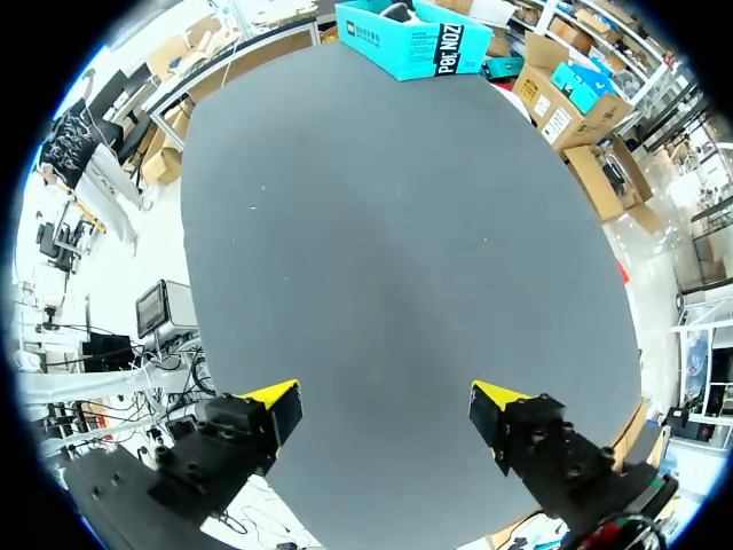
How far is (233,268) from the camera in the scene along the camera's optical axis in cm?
28.4

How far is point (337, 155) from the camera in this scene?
310mm

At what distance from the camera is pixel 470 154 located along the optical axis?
0.312 m

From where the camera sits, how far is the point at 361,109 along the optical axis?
32.8cm

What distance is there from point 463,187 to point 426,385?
0.265 metres

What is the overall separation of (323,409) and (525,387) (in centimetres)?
25.8

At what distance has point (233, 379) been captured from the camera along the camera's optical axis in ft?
0.856

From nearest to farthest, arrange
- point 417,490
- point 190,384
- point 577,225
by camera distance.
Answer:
point 417,490, point 577,225, point 190,384

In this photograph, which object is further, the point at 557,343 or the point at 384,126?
the point at 384,126

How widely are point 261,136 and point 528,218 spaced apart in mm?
460

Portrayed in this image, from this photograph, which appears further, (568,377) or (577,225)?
(577,225)

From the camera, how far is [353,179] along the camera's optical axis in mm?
302

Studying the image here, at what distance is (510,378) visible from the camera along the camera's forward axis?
0.261 metres

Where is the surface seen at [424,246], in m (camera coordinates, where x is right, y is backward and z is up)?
(0.052, -0.287, 0.055)

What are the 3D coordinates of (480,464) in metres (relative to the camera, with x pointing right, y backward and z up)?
(0.132, -0.242, -0.232)

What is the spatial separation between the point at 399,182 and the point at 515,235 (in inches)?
6.96

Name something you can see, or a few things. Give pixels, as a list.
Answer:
- shoebox (411, 41)

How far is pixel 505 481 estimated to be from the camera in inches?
9.24
